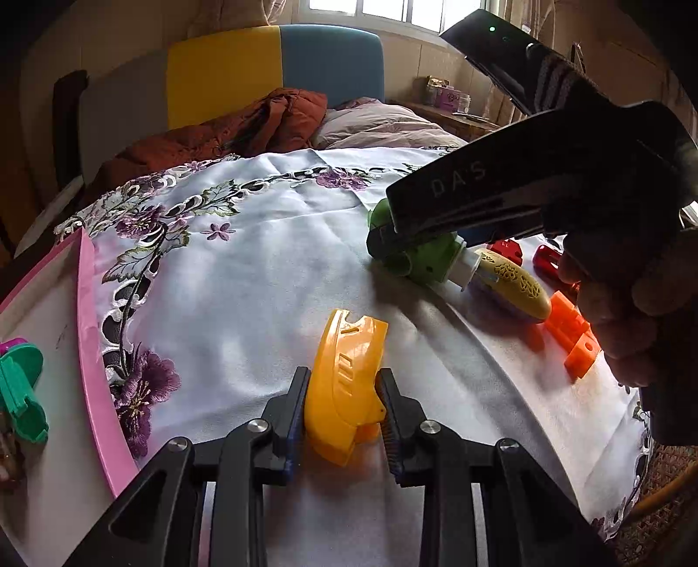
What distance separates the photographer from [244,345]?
0.13 meters

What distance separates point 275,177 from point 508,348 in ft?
0.92

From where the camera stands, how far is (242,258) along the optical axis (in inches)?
7.09

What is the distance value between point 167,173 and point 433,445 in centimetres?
41.3

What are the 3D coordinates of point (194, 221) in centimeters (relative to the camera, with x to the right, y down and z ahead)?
(-13.1, -7.3, 20.3)

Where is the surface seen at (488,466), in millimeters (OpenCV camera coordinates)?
(43, 48, 61)

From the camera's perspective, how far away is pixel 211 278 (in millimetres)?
164

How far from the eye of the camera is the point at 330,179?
279 millimetres

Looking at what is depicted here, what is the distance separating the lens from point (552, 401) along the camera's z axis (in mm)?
118

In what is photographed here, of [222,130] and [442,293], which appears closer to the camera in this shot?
[442,293]

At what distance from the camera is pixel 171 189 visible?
0.27 meters

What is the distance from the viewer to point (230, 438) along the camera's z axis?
68mm

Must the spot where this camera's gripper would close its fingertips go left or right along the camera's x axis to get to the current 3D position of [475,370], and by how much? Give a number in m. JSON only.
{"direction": "right", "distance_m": 0.073}

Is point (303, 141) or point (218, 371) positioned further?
point (303, 141)

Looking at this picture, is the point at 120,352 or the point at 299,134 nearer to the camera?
the point at 120,352

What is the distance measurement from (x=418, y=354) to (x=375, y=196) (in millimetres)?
184

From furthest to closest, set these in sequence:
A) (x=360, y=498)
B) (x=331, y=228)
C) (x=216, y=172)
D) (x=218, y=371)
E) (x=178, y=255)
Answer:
(x=216, y=172) > (x=331, y=228) > (x=178, y=255) > (x=218, y=371) > (x=360, y=498)

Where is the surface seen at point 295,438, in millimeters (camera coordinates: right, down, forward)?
(-15, 42, 76)

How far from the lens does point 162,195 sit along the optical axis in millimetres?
258

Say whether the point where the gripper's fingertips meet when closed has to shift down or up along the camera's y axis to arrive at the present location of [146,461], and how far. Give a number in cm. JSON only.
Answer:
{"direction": "down", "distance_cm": 3.8}

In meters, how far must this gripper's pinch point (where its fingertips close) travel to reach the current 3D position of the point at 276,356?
0.03

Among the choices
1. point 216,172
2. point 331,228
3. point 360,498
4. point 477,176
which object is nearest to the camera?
point 477,176

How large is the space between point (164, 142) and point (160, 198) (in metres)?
0.47

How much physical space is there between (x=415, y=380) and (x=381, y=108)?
2.301 feet

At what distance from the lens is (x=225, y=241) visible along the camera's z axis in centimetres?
19.0

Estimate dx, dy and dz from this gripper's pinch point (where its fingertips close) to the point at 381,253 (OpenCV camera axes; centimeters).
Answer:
(2.3, -6.6, 2.9)

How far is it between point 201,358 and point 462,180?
14.0 centimetres
